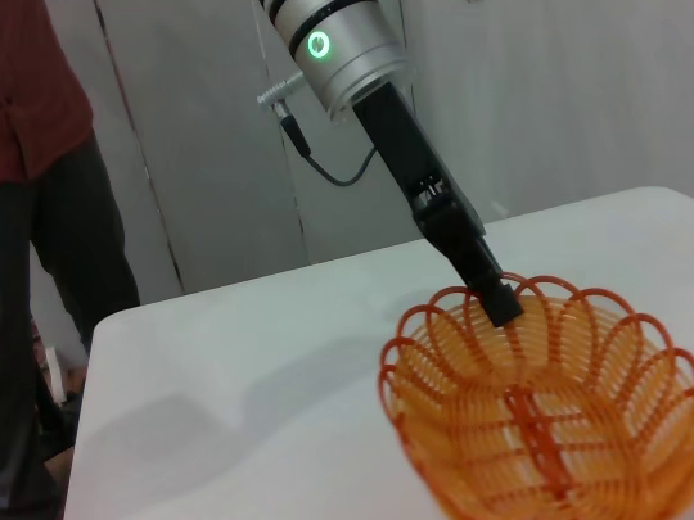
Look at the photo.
Q1. So how far away from us is the point at column 82, row 266 in this picture in metres?
A1. Roughly 1.42 m.

Q2. So how far away from us is the person @ column 12, row 220 in this picture in metres?
A2. Roughly 1.24 m.

Q3. So how far away from us is the point at column 589, row 268 in this picture in metres?
A3. Roughly 0.70 m.

Q4. So how far away from us is the point at column 82, row 251 in this picture in metres?
A4. Roughly 1.40 m.

Q5. So how far away from us is the point at column 546, row 148 in this picture in metres?
A5. Roughly 1.26 m.

Q6. So how far away from us is the point at column 117, row 132 in this picture in metres?
A6. Roughly 1.97 m.

Q7. How far from the camera would you say the point at column 21, row 340 is in metres?
A7. Roughly 1.31 m.

